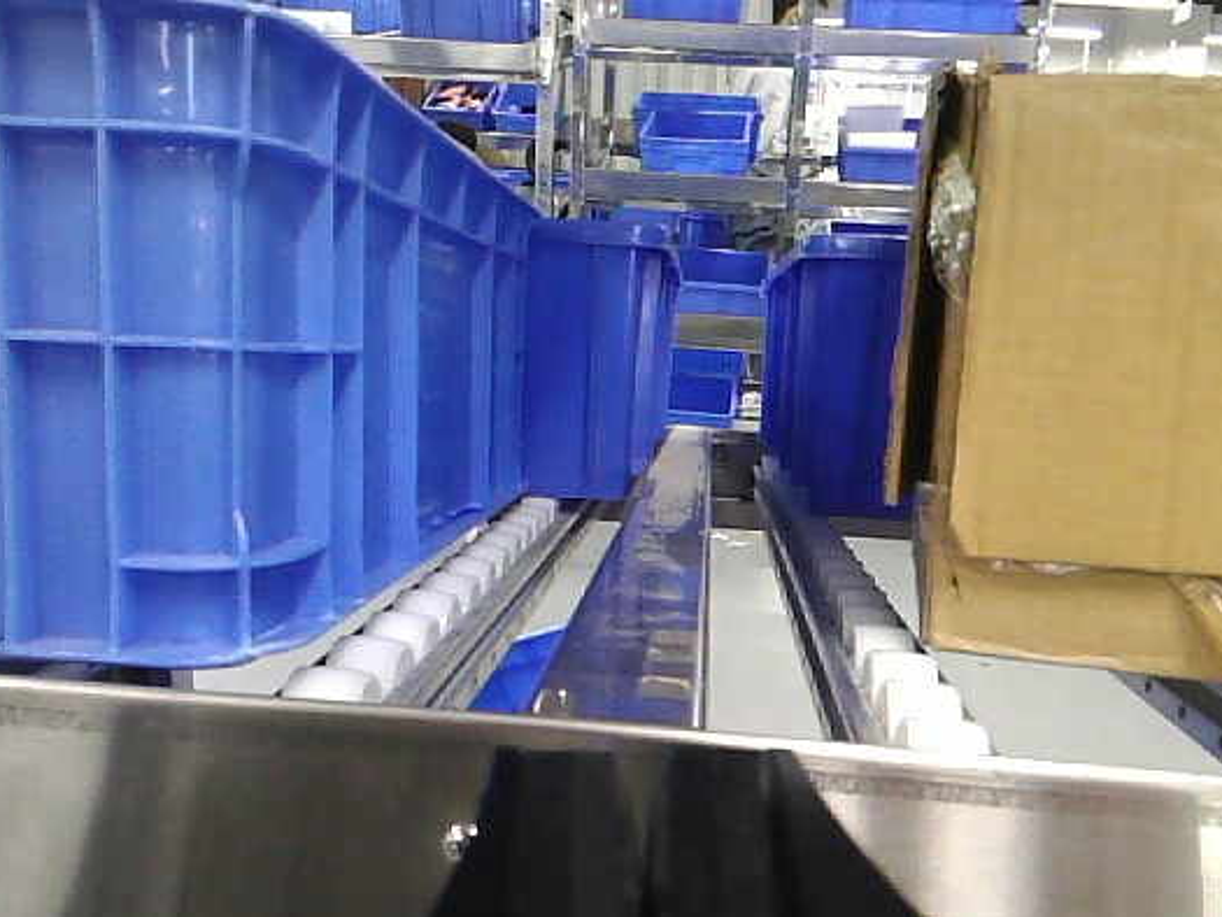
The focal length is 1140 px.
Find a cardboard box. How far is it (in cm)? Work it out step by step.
Pixel: (1146, 401)
Edge pixels: (1137, 77), (1137, 669)
Span in pixels = 669 − 77 = 592 px
Physical span ≈ 18.8 cm
Distance = focal length × physical span ÷ span in pixels = 1140 × 18.8 ÷ 592 = 36.2 cm
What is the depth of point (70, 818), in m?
0.218
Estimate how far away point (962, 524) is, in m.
0.372
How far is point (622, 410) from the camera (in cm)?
71.0
